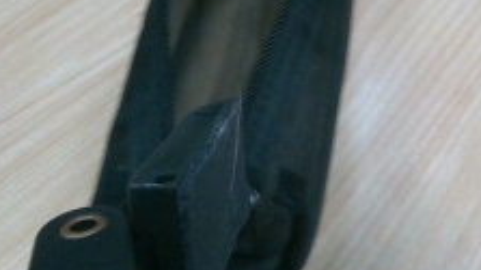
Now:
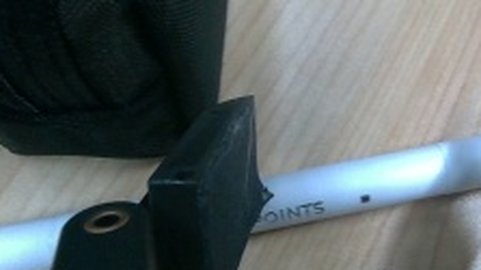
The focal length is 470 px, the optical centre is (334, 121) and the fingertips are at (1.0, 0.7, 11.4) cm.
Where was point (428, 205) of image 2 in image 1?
out of view
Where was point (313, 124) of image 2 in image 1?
out of view
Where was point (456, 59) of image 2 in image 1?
[479, 237]
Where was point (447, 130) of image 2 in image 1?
out of view
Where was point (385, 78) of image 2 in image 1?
[427, 245]
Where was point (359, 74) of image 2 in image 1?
[408, 240]
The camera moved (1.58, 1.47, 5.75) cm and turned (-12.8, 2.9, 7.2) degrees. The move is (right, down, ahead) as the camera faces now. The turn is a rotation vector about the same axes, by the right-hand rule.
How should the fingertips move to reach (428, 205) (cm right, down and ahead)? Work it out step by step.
Match in image 1: out of view, so can't triangulate
Depth ≈ 11.9 cm
Right of the camera = (x − centre x) × depth / focal length = (428 − 334) × 11.9 / 470 = 2.4 cm
Down from the camera = (y − centre y) × depth / focal length = (205 − 121) × 11.9 / 470 = 2.1 cm
Offset = (right, down, depth) − fingertips = (2.4, 2.1, 11.9) − (1.0, 0.7, 11.4) = (1.4, 1.4, 0.5) cm
Between the fingers? maybe
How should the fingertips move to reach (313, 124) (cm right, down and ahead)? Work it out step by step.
Match in image 1: out of view, so can't triangulate
Depth ≈ 12.7 cm
Right of the camera = (x − centre x) × depth / focal length = (313 − 334) × 12.7 / 470 = -0.6 cm
Down from the camera = (y − centre y) × depth / focal length = (124 − 121) × 12.7 / 470 = 0.1 cm
Offset = (right, down, depth) − fingertips = (-0.6, 0.1, 12.7) − (1.0, 0.7, 11.4) = (-1.6, -0.6, 1.3) cm
Between the fingers? maybe
